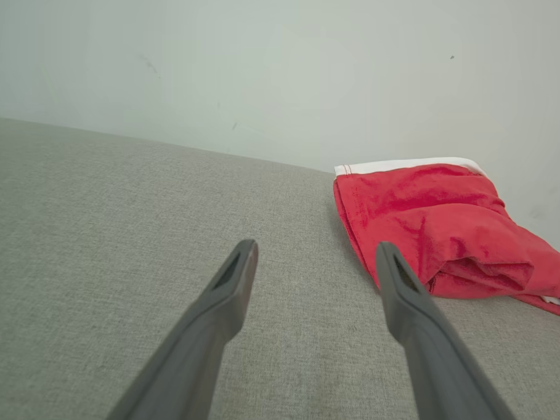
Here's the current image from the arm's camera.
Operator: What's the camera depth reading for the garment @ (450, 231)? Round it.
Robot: 22 centimetres or so.
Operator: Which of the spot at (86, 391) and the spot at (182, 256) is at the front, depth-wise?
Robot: The spot at (86, 391) is closer to the camera.
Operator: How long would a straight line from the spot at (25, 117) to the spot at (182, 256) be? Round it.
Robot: Best guess: 61 centimetres.
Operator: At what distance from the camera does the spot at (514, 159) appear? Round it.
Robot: The depth is 58 centimetres.
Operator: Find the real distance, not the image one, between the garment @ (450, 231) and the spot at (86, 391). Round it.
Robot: About 25 centimetres apart.
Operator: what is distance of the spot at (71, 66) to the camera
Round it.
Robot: Somewhere near 58 centimetres.
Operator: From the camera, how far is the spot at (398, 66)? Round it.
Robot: About 52 centimetres from the camera.
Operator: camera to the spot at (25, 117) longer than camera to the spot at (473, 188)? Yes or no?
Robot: Yes
